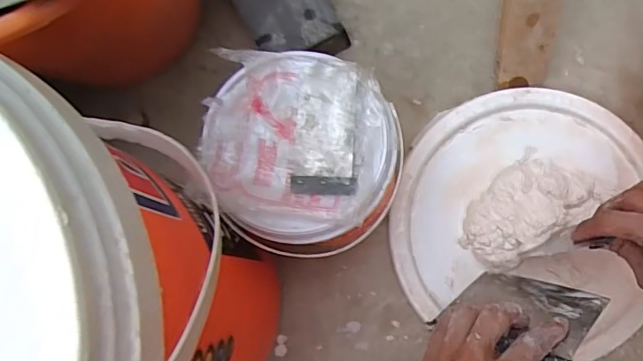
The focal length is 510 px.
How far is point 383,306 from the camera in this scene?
54.1 cm

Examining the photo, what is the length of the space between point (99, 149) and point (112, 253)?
0.167ft

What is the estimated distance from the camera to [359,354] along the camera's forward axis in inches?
21.16

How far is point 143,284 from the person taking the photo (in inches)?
8.84

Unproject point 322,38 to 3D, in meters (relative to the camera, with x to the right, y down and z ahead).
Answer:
(0.005, -0.150, 0.559)

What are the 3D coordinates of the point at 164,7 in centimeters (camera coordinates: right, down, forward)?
(-15.2, -17.2, 55.8)

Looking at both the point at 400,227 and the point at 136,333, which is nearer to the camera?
the point at 136,333

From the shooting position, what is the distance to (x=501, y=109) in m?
0.538

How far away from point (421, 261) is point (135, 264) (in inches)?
14.29

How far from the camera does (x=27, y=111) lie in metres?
0.227

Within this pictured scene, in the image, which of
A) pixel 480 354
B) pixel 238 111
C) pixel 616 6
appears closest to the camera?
pixel 480 354

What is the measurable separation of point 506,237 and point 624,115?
0.199 meters

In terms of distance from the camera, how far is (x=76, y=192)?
8.56 inches

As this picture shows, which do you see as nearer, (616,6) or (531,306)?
(531,306)

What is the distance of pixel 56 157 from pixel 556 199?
1.479 ft

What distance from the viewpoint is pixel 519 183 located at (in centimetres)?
51.3

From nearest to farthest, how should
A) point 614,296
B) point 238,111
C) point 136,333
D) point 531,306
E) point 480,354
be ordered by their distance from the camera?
point 136,333, point 480,354, point 531,306, point 238,111, point 614,296

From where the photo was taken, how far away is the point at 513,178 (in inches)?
20.33

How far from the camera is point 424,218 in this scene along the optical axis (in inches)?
21.30

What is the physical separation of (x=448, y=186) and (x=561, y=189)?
12.0cm

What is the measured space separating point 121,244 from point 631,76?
553 millimetres

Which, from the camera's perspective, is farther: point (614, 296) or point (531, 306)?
point (614, 296)

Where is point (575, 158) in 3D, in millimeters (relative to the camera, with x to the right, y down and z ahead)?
(282, -25, 531)
